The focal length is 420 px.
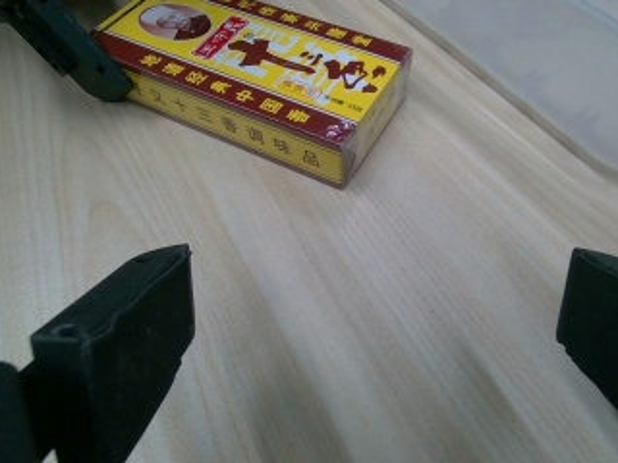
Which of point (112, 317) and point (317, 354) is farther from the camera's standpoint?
point (317, 354)

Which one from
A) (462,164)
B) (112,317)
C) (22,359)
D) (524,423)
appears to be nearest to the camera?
(112,317)

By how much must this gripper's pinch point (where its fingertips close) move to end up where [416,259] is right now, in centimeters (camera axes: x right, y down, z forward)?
(2.0, 0.3, 2.6)

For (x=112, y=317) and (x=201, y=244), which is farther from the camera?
(x=201, y=244)

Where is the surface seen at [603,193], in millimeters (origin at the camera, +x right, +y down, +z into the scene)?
(107, -14, 146)

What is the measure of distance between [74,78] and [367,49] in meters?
0.117

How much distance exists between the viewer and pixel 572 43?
0.131 meters

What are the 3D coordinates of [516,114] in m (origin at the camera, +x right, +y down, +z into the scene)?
(0.086, -0.049, 0.169)

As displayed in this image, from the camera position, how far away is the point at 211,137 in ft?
0.568

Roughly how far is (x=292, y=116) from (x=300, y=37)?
0.138 feet

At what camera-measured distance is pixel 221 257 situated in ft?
0.471

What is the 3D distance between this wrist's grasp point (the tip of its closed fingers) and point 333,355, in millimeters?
33

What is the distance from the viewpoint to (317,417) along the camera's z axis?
11.4 cm

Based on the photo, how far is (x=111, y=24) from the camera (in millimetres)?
175

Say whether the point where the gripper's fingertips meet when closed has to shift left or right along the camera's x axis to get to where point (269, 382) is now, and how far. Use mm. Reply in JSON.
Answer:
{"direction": "left", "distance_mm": 27}

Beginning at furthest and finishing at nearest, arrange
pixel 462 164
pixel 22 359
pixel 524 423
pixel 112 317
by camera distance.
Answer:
pixel 462 164 → pixel 22 359 → pixel 524 423 → pixel 112 317

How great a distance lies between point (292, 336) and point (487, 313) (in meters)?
0.060

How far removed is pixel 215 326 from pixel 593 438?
110 millimetres

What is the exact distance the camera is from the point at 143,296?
7.0 cm

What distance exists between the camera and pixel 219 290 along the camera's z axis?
0.449ft

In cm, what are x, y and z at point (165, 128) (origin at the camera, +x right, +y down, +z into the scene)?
(-6.0, -4.3, 17.8)

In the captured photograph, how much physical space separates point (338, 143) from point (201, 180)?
0.187ft

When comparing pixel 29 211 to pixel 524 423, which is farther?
pixel 29 211

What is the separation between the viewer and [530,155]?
15.8 cm

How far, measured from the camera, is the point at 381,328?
0.126 m

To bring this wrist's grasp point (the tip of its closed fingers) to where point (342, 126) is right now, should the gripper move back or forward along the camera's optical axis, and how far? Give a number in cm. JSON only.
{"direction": "forward", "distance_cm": 2.8}

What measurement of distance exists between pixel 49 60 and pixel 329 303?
0.143 meters
